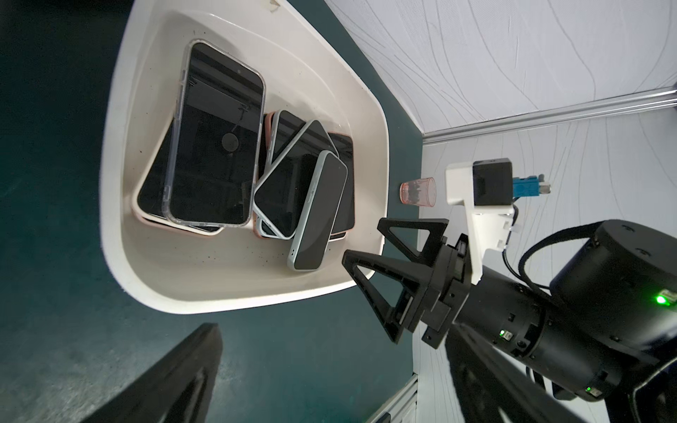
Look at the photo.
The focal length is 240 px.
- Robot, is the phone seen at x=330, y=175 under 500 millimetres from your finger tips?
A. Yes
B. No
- A
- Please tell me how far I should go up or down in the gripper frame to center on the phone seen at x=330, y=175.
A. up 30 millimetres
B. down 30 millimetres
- B
